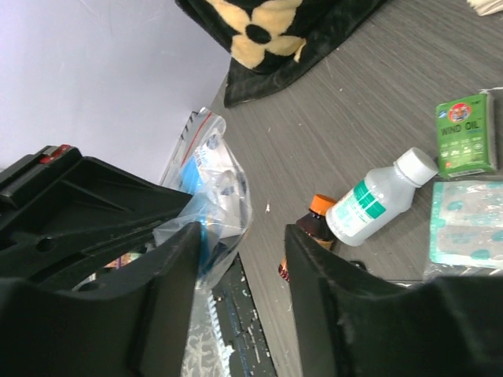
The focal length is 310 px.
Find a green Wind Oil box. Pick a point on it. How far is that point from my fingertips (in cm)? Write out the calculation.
Where the fingertips would meet: at (242, 229), depth ≈ 14.9 cm
Green Wind Oil box: at (465, 135), depth ≈ 22.9 cm
Ahead = object depth - fingertip depth = 22.9 - 14.9 = 8.0 cm
Right of the fingertips ≈ 16.6 cm
Down from the fingertips ≈ -6.0 cm
Straight-line distance = √(ahead² + right² + down²) = √(8.0² + 16.6² + (-6.0)²) = 19.4 cm
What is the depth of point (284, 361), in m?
0.384
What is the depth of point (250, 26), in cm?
37.0
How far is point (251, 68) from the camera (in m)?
0.440
